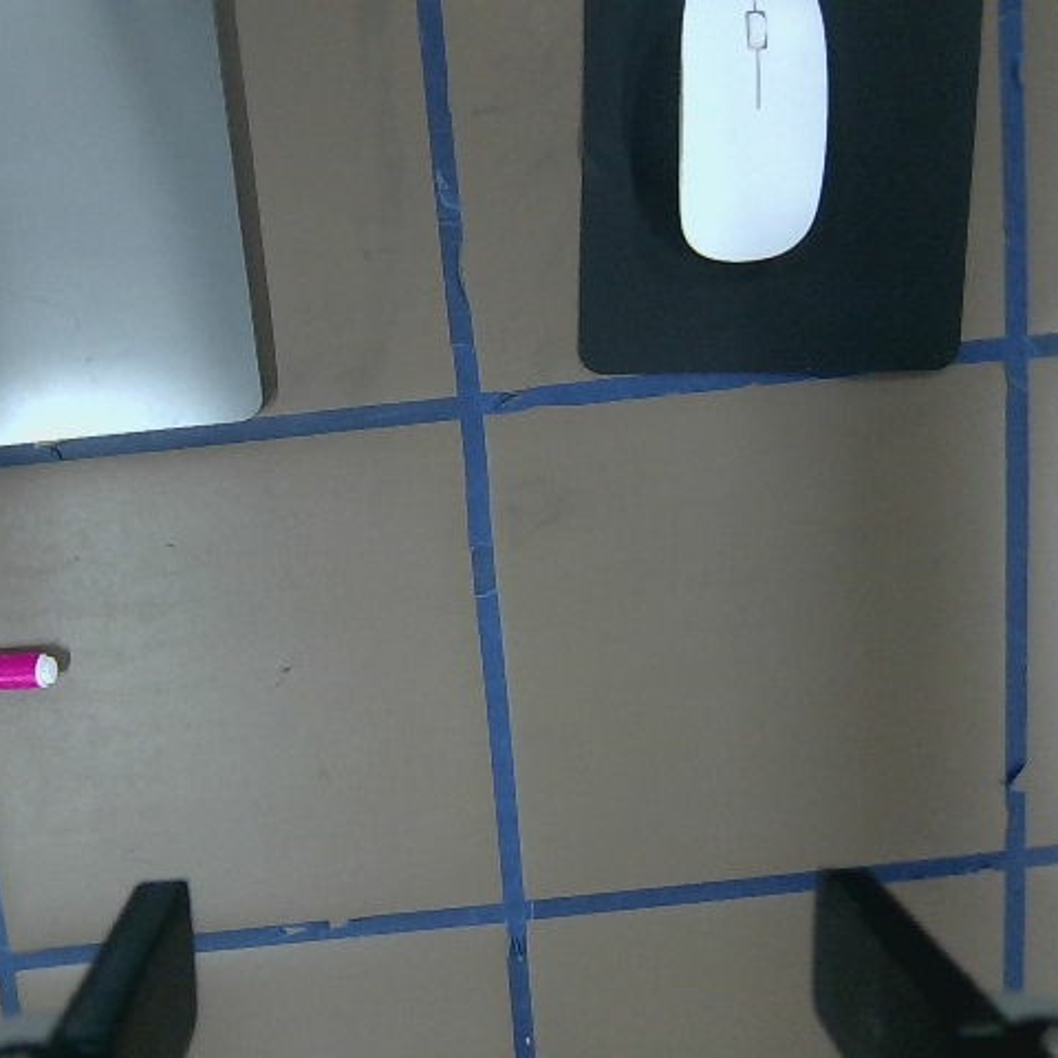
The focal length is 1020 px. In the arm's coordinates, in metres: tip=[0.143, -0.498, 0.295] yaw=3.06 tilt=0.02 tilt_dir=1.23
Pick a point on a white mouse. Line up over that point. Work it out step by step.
White mouse: pixel (752, 54)
Spot straight below the gripper: (453, 585)
Gap right in the image: about 0.122 m
Gap up in the image: about 0.217 m
Image right, in the arm's axes = (cos(yaw), sin(yaw)) = (cos(3.06), sin(3.06)) = (-0.997, 0.082)
Image up, in the arm's axes = (-sin(yaw), cos(yaw)) = (-0.082, -0.997)
Move = gap right * image right + gap up * image up = 0.122 * (-0.997, 0.082) + 0.217 * (-0.082, -0.997) = (-0.139, -0.206) m
New position = tip + move = (0.143, -0.498) + (-0.139, -0.206) = (0.004, -0.704) m
Distance to move = sqrt((-0.139)^2 + (-0.206)^2) = 0.249 m
Lined up already (within 0.02 m)? 0.249 >= 0.02, so no
